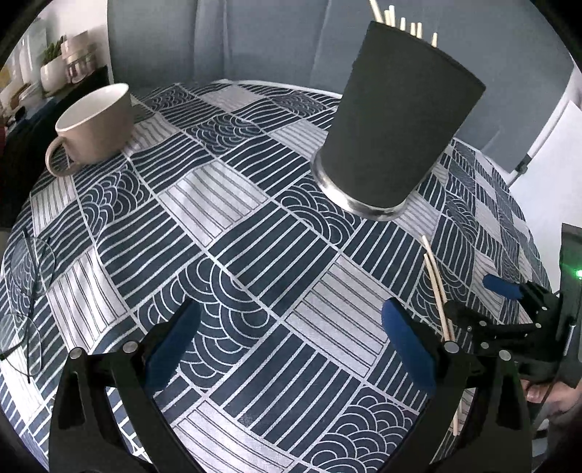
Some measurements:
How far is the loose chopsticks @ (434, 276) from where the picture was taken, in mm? 185
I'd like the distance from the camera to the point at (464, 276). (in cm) 19.6
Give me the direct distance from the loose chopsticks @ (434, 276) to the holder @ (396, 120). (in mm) 148
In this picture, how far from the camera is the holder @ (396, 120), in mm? 130
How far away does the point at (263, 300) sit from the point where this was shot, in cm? 14.8
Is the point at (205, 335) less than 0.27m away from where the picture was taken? yep
